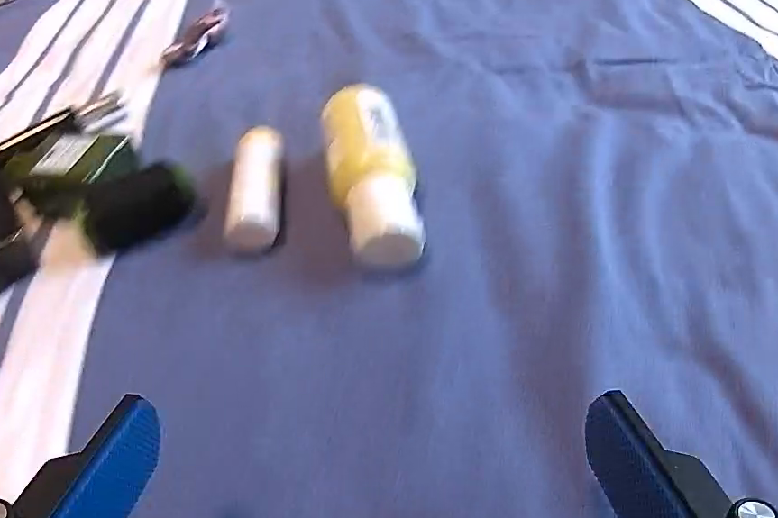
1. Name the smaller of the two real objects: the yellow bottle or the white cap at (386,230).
The white cap
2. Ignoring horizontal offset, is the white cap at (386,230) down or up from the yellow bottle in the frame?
Down
